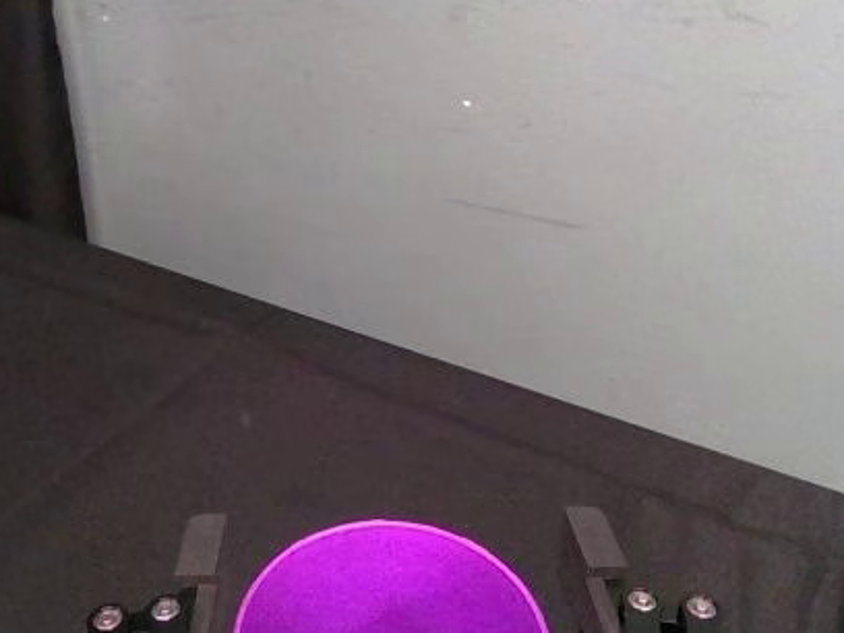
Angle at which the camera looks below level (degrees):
32
